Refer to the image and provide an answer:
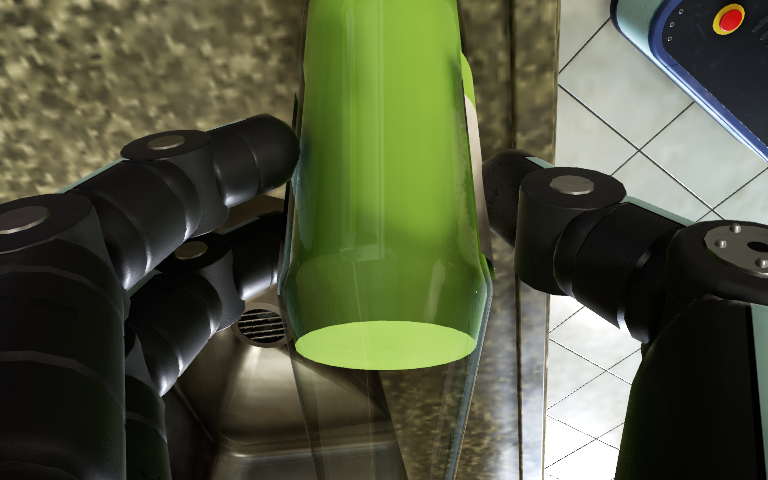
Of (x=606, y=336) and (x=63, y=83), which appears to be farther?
(x=606, y=336)

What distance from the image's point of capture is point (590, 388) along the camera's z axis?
1.84 meters

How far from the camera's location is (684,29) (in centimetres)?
84.1

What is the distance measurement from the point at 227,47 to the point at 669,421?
215 millimetres

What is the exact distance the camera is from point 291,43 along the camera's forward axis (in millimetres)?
219

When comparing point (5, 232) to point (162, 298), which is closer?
point (5, 232)

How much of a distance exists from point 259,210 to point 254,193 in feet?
1.10

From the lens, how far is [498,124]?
24.2 cm

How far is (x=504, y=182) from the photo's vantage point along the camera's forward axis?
0.13 m

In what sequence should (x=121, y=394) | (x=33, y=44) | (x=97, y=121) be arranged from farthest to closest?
1. (x=97, y=121)
2. (x=33, y=44)
3. (x=121, y=394)

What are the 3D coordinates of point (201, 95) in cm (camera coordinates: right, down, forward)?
(-8.4, -6.6, 23.3)

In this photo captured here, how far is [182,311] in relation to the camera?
0.398ft

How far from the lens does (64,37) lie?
21.8 centimetres

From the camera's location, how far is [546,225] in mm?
117

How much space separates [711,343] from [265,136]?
108 mm

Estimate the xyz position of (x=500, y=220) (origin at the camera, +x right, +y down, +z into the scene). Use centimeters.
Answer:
(3.0, -0.5, 13.3)

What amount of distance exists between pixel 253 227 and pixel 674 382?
0.371 ft

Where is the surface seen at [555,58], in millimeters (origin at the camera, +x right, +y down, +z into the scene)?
(74, -78, 220)

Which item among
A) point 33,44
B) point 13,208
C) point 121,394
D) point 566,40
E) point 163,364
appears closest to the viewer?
point 121,394

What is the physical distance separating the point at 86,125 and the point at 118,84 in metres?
0.03

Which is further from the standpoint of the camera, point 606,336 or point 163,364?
point 606,336

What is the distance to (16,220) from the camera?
0.09 meters
